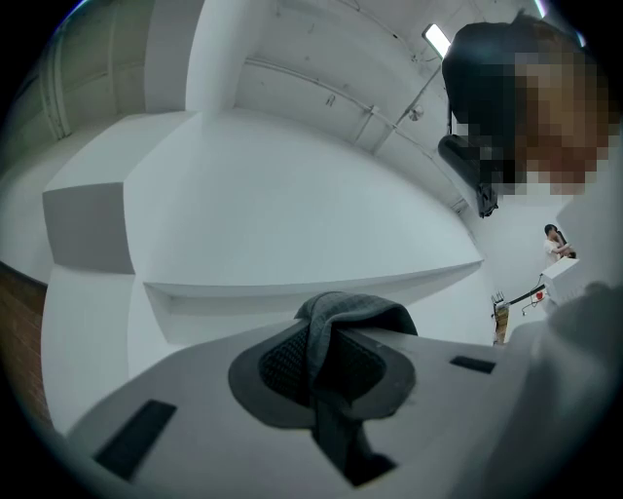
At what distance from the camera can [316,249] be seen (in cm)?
44.4

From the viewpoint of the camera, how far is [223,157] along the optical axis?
502mm

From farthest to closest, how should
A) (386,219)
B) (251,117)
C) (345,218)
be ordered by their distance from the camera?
(251,117), (386,219), (345,218)

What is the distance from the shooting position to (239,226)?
377mm

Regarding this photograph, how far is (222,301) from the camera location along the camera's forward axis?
39.3 centimetres

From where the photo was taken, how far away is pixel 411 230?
85.2cm

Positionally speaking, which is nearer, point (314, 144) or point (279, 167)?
point (279, 167)

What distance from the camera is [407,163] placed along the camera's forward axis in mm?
1776

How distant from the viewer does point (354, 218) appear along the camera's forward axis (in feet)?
2.057

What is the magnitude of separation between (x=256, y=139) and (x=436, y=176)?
2925 mm

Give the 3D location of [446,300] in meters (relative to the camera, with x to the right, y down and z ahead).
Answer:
(1.108, 0.450, 0.942)

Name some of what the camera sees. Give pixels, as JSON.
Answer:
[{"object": "grey garment", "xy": [346, 312]}, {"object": "distant person", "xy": [558, 242]}]

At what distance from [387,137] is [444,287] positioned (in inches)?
68.66

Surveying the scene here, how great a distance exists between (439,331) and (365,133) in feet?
6.541

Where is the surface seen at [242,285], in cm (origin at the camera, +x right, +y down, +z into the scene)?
(-15.8, 8.6, 30.6)

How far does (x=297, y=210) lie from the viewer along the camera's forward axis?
0.504m

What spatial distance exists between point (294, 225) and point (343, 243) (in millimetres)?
179

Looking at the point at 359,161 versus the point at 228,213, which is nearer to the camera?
the point at 228,213
